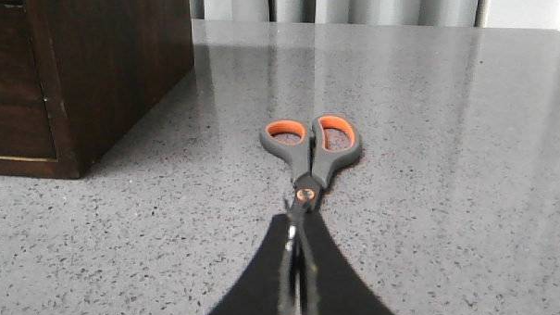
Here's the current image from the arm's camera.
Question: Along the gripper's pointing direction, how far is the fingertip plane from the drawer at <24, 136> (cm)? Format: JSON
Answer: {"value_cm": 17.5}

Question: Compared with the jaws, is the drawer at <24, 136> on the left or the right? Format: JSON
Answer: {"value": "left"}

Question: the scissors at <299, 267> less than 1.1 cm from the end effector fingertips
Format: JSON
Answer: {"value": false}

